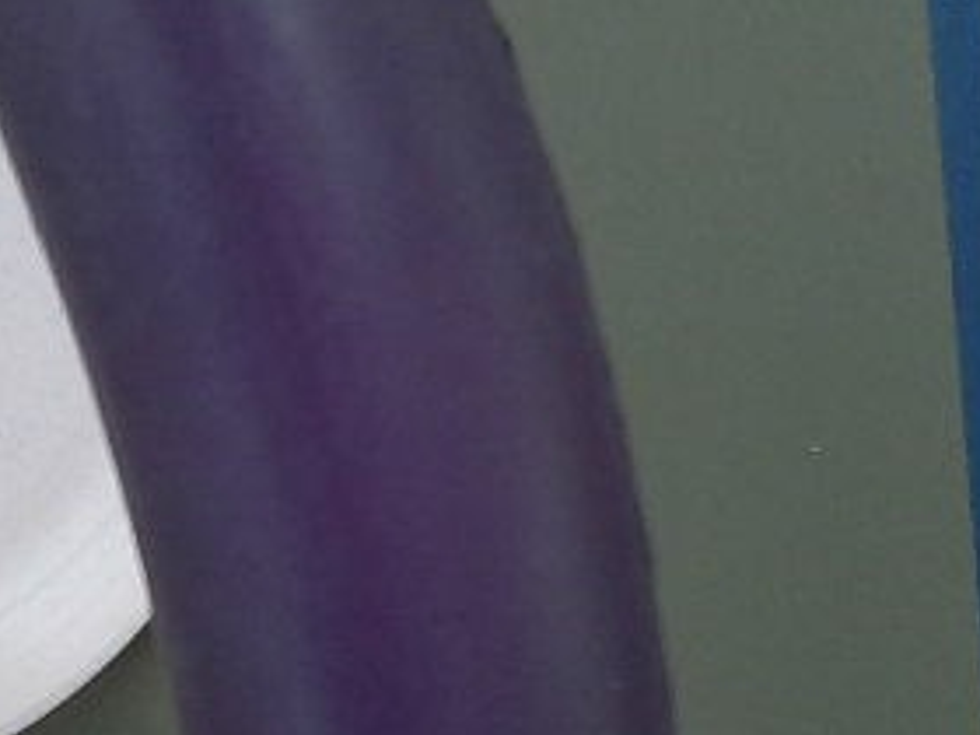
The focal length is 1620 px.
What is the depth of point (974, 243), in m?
0.291
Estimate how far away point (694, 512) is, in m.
0.301
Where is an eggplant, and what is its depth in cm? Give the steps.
Position in the image: (383, 617)
Opposite edges: (156, 613), (637, 503)
Size in pixels = √((637 − 156)² + (613 − 503)²) = 493 px
Physical size ≈ 3.5 cm
Distance from the camera = focal length × physical size / size in pixels = 1620 × 3.5 / 493 = 11.5 cm
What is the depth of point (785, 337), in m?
0.298
